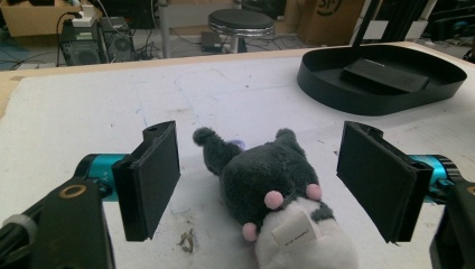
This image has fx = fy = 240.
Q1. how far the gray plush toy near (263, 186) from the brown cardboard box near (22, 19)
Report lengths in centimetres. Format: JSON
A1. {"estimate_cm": 224.2}

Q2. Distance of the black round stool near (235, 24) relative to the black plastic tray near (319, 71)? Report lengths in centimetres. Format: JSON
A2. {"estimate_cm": 74.6}

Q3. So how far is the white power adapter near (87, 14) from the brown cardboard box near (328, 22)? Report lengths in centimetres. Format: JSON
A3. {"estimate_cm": 204.8}

